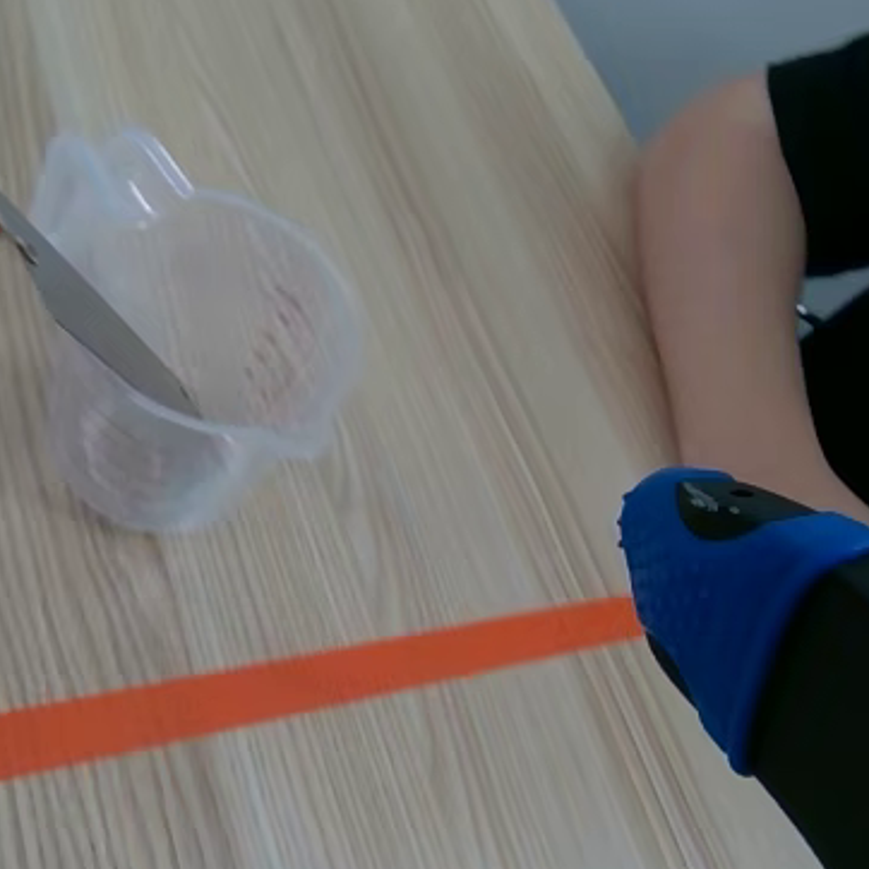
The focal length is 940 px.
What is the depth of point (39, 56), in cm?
41.8
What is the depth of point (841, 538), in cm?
8.5
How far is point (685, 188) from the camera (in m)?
0.517
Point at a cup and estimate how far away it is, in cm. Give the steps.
Position in the image: (226, 289)
Edges: (188, 181), (215, 518)
Span in the image = sqrt((215 - 188)**2 + (518 - 181)**2) = 338 px
Actual span ~ 11.1 cm
Depth = focal length * actual span / span in the image = 940 * 11.1 / 338 = 30.9 cm
